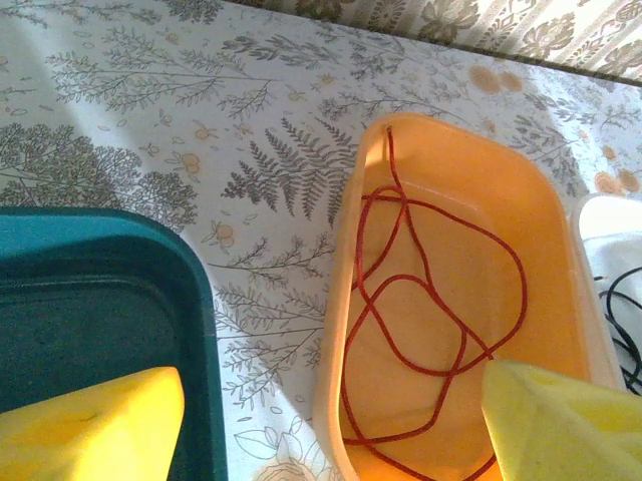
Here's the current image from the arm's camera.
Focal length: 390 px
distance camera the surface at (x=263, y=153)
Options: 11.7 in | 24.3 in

11.7 in

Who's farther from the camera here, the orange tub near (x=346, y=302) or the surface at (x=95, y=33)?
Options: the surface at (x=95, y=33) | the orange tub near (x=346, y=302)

the surface at (x=95, y=33)

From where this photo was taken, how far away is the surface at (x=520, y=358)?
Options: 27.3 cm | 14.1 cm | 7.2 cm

27.3 cm

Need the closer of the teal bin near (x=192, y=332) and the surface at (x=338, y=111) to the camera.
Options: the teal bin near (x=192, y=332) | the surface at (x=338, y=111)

the teal bin near (x=192, y=332)

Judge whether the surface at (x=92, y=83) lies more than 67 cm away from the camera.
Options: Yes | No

No

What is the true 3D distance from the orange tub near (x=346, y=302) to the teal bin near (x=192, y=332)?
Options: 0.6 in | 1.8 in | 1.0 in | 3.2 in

3.2 in

